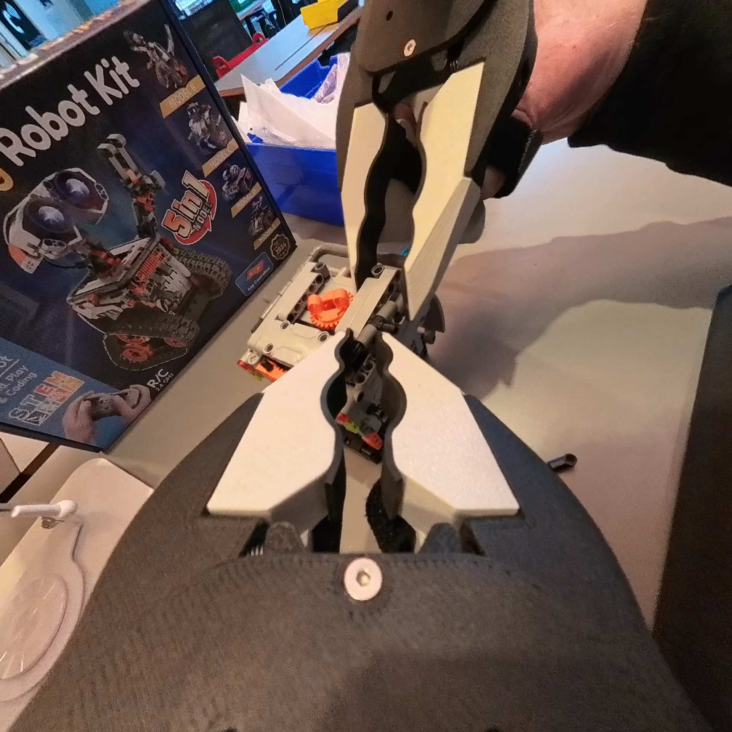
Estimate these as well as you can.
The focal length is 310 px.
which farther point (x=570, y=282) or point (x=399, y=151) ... point (x=570, y=282)
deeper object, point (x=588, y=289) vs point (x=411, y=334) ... point (x=588, y=289)
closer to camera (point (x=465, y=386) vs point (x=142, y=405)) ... point (x=465, y=386)
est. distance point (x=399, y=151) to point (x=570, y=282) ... 7.6 inches
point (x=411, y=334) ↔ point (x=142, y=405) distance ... 12.2 inches
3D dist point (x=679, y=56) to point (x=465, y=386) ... 7.7 inches
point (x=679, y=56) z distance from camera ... 5.3 inches
